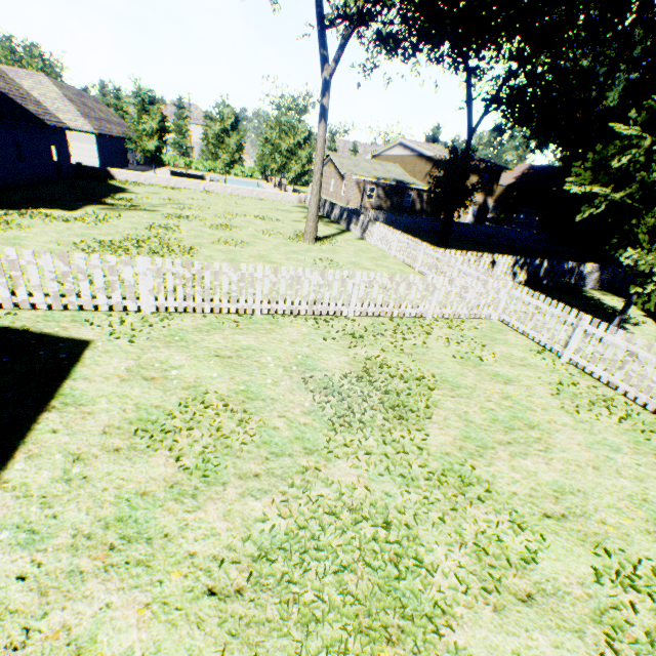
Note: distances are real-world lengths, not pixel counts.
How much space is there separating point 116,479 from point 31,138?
27414mm

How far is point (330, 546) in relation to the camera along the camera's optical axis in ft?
11.2

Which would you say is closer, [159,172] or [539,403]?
[539,403]

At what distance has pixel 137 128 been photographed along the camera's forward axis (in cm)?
2952

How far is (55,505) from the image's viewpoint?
3.39 m

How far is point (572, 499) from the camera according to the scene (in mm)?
4449

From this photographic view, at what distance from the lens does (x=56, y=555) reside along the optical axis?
2998mm

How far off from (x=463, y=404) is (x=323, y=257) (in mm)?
10054

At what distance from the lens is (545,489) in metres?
4.54

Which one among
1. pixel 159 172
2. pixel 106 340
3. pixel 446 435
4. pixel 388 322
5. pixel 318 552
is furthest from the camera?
pixel 159 172

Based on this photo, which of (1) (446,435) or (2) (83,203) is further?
(2) (83,203)

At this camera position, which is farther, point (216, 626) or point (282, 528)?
point (282, 528)

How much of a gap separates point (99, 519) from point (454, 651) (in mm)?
3534

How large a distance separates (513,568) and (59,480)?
16.5ft

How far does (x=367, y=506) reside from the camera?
390cm

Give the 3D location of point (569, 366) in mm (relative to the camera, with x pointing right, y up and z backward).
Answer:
(6060, -965, -8234)

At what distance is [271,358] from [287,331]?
4.52ft

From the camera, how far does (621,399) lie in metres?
7.13

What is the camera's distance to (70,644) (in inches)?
98.1

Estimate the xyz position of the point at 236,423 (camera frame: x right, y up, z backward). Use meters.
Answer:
(-1.32, -1.38, -4.71)

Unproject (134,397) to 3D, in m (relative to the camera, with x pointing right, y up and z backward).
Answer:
(-2.93, -1.05, -4.98)

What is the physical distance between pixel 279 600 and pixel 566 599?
287 centimetres

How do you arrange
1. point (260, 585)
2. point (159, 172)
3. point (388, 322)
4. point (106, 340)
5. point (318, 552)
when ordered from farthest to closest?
point (159, 172), point (388, 322), point (106, 340), point (318, 552), point (260, 585)
